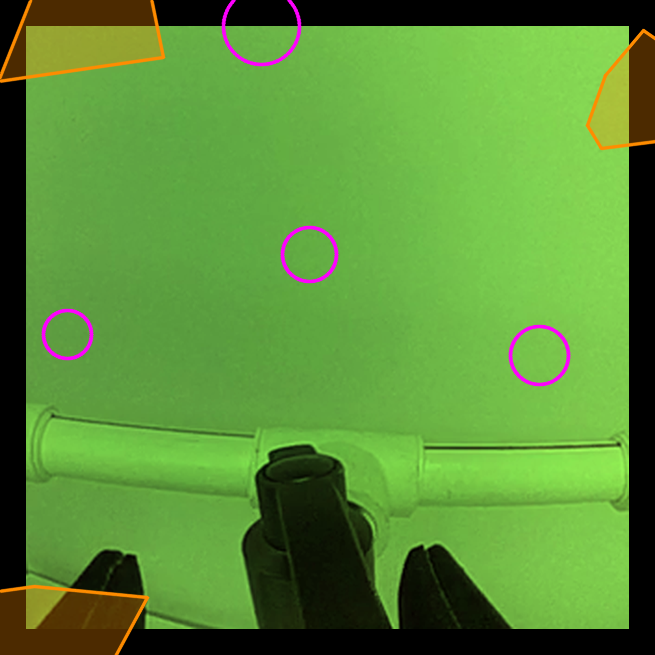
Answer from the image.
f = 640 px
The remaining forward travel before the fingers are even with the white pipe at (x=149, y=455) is 12 cm.
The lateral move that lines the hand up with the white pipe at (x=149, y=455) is 5 cm to the left.
